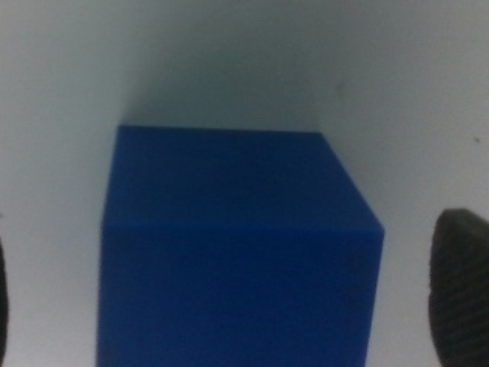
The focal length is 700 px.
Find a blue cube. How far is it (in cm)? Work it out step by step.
Pixel: (242, 235)
Opposite edges: (102, 246), (379, 256)
Size in the image = √((379 − 102)² + (256 − 246)²) = 277 px
True size ≈ 5.4 cm
Depth = focal length × true size ÷ size in the image = 700 × 5.4 ÷ 277 = 13.6 cm
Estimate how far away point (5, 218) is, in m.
0.180
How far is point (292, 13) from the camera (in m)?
0.164
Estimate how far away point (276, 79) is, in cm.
16.9
